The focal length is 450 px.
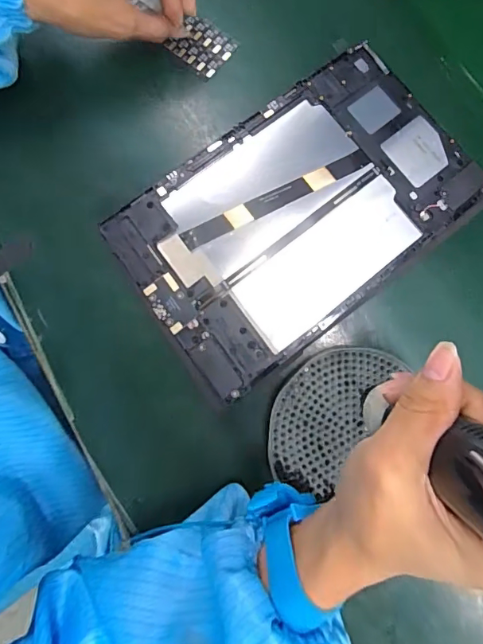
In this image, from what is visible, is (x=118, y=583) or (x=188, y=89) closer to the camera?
(x=118, y=583)

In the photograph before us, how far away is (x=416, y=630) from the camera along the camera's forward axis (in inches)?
13.12

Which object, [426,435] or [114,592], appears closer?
[426,435]

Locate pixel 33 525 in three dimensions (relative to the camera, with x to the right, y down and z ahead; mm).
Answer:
(-138, 129, 371)

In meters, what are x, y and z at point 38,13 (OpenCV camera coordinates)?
(-0.131, -0.197, 0.269)

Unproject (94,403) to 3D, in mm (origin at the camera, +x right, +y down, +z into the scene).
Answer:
(-102, 50, 362)

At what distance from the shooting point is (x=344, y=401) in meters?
0.33

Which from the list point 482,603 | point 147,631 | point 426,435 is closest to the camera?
point 426,435

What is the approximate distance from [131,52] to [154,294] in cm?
19.7

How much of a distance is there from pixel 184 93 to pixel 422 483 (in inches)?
12.29

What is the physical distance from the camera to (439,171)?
0.29 metres

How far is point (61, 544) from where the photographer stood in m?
0.40

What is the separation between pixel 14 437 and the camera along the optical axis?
0.32 meters

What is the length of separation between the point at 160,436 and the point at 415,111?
11.77 inches

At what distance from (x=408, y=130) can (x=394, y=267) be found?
0.336ft

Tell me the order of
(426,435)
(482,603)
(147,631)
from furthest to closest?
(482,603)
(147,631)
(426,435)

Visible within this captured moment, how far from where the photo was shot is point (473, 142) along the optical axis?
319mm

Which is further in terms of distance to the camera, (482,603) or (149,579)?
(482,603)

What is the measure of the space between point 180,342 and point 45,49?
0.837 ft

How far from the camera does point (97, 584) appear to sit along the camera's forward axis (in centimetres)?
30.5

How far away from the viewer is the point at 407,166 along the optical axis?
29.8 centimetres

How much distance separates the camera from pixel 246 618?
9.43 inches

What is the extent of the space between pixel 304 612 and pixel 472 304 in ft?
0.70
